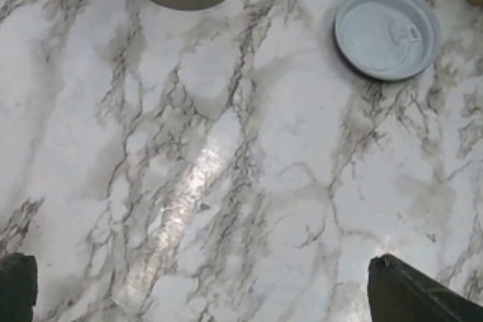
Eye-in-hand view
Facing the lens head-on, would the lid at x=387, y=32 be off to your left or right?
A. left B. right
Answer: A. left
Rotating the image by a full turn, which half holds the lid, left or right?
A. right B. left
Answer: A. right
